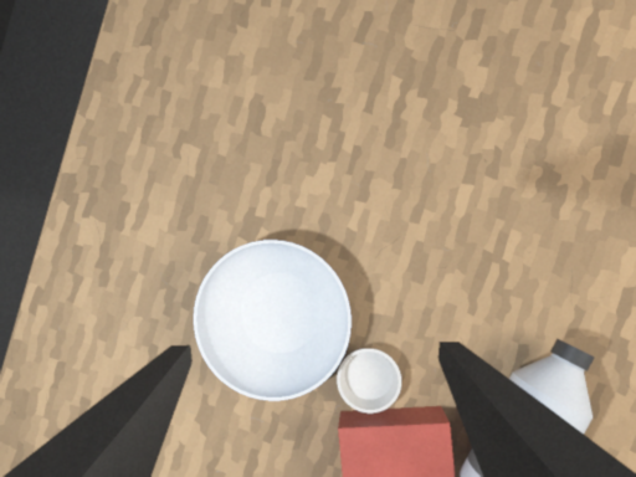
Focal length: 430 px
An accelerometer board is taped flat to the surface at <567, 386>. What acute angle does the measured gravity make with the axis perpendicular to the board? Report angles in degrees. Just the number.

35

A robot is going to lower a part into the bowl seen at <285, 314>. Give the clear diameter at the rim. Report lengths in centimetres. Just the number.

13.6

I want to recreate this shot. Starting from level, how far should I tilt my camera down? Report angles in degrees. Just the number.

84

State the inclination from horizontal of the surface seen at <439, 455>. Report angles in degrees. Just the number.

0

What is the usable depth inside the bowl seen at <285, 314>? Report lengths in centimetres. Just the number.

4.0

